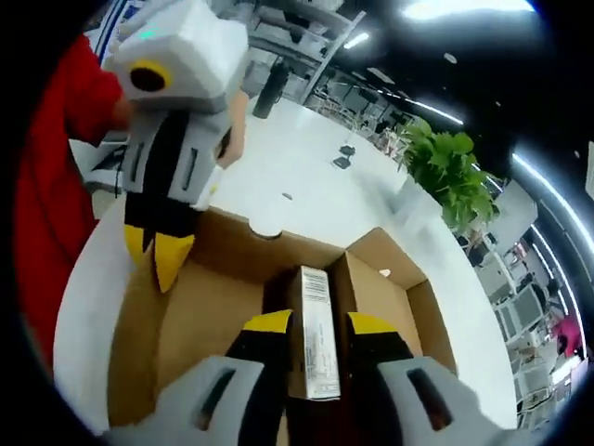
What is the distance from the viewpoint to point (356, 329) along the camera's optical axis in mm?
86

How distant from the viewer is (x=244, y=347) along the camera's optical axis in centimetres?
6.9

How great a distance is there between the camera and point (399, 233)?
1.662 feet

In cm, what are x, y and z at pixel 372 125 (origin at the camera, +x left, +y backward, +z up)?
(-167.3, -474.2, 279.6)

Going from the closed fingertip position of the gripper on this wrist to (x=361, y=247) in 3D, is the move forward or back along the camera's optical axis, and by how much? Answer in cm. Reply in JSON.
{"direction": "forward", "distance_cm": 5.6}

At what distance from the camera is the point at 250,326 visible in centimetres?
8.6

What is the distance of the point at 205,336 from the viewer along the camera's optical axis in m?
0.14

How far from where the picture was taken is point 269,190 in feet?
1.15

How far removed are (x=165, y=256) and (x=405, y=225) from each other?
59.6cm

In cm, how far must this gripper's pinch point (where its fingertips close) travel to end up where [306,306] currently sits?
3.0

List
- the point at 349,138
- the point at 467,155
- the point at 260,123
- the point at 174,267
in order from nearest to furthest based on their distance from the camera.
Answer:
the point at 174,267 → the point at 467,155 → the point at 260,123 → the point at 349,138

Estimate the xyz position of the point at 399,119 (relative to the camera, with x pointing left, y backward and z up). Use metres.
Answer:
(-2.388, -4.398, 2.938)

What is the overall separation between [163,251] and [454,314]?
1.914ft

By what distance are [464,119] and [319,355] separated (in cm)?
483.1

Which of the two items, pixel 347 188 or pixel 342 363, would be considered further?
pixel 347 188

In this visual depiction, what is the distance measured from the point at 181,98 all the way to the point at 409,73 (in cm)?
484.2

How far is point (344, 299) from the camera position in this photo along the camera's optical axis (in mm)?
155

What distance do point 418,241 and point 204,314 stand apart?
58.5cm

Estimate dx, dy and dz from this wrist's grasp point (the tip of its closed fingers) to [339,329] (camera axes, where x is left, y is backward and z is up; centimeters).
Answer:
(-1.1, -1.6, -2.9)

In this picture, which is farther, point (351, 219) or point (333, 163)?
point (333, 163)

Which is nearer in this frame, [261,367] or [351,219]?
[261,367]

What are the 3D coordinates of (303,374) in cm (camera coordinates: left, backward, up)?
(0.7, -10.9, -10.5)

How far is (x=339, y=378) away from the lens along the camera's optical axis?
11.3 cm

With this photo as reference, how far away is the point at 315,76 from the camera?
1.54 metres

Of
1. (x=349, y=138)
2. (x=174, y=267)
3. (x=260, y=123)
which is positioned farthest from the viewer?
(x=349, y=138)

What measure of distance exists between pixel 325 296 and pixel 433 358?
0.18m

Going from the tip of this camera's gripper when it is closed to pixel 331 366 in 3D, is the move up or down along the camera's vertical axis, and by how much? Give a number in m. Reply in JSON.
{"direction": "down", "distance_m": 0.049}
